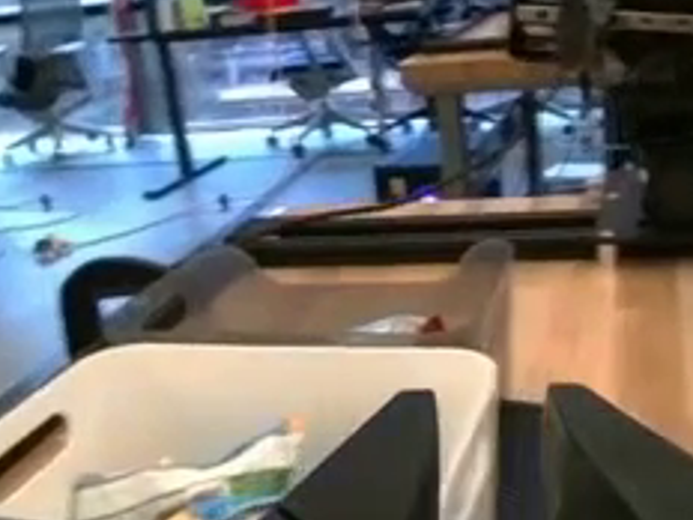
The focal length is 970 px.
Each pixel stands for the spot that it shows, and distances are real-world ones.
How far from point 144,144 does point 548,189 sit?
2.557 m

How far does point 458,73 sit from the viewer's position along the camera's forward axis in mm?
1944

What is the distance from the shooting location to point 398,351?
1.364ft

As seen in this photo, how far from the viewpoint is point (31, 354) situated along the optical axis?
3.093m

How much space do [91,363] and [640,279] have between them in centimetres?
40.7

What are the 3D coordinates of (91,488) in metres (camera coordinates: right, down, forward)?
(-0.111, 0.100, 0.431)

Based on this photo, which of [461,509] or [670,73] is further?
[670,73]

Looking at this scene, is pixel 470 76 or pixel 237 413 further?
pixel 470 76

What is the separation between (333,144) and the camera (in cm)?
470.0

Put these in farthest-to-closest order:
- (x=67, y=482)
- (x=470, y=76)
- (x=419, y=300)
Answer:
1. (x=470, y=76)
2. (x=419, y=300)
3. (x=67, y=482)

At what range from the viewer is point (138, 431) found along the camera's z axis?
18.20 inches

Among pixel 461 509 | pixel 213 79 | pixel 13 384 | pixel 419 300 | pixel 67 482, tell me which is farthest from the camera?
pixel 213 79

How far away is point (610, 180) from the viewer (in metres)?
0.823

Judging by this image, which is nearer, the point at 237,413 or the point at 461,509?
the point at 461,509

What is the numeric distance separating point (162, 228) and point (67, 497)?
3627mm

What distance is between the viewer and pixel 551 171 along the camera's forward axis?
11.248ft

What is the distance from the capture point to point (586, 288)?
2.248 feet

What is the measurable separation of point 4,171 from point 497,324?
5.164 metres

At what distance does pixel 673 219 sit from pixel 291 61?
4105mm

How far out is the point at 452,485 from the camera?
1.061 feet

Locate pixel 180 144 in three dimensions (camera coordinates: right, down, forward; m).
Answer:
(-0.798, -0.557, 4.767)

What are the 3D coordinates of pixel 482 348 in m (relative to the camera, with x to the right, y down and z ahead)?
(0.065, 0.042, 0.458)

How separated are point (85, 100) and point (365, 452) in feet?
17.582
